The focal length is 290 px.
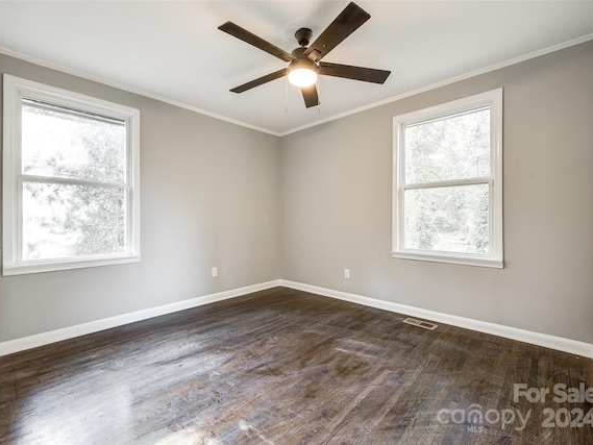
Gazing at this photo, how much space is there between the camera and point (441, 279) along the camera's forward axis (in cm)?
323

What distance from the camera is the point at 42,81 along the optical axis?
103 inches

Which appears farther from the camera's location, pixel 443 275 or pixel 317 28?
pixel 443 275

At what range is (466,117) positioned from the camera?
10.3ft

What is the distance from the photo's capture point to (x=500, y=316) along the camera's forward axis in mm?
2869

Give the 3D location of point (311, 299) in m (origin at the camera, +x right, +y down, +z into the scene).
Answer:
(0.20, 1.08, 4.10)

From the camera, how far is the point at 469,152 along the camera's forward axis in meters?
3.09

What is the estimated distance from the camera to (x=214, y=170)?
13.1 ft

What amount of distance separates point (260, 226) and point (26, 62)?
316cm

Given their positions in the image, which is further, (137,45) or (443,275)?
(443,275)

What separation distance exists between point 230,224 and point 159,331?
173 cm

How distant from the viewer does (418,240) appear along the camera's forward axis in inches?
137

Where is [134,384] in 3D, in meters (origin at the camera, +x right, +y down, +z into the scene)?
(-1.14, 1.14, 2.02)

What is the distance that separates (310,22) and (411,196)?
2185 millimetres

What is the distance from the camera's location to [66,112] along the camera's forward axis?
2.81 metres

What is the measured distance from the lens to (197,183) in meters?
3.79

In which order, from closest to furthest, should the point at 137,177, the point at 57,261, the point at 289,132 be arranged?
the point at 57,261, the point at 137,177, the point at 289,132

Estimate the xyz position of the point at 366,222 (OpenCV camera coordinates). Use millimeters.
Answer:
(911, -1, 3853)

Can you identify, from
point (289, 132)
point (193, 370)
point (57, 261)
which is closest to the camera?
point (193, 370)

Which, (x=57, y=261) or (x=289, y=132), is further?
(x=289, y=132)

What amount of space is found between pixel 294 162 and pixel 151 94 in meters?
2.21

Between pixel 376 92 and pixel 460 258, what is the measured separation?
2.06 metres

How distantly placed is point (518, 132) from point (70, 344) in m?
4.57
